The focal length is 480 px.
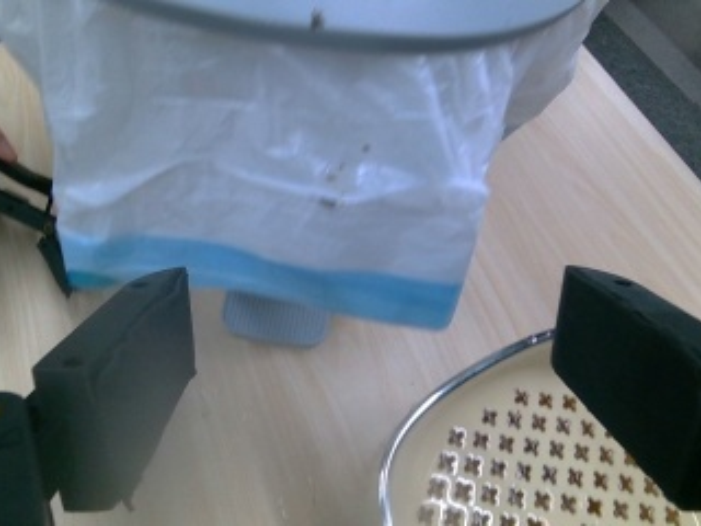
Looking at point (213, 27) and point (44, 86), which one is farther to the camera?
point (44, 86)

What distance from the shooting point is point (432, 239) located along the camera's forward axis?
0.135m

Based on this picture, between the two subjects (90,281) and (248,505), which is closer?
(90,281)

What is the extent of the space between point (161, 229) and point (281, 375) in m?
0.172

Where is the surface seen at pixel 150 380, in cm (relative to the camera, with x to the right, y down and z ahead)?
(-3.3, 1.9, 7.7)

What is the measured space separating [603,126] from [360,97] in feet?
1.334

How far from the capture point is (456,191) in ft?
0.412

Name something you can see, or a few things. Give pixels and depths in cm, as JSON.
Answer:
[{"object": "perforated strainer", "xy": [526, 450], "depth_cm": 21.1}]

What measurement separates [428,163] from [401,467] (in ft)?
0.395

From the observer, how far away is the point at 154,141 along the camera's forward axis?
0.464ft

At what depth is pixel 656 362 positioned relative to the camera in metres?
0.074

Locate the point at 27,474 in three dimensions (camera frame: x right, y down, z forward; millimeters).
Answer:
(-35, 23, 50)

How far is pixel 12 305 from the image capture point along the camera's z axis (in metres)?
0.310

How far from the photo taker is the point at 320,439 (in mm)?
298

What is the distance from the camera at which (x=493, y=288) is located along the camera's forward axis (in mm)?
359

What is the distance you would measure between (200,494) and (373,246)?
0.218 m

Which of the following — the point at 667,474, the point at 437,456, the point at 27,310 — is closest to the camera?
the point at 667,474

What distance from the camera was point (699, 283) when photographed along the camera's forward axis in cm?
38.2
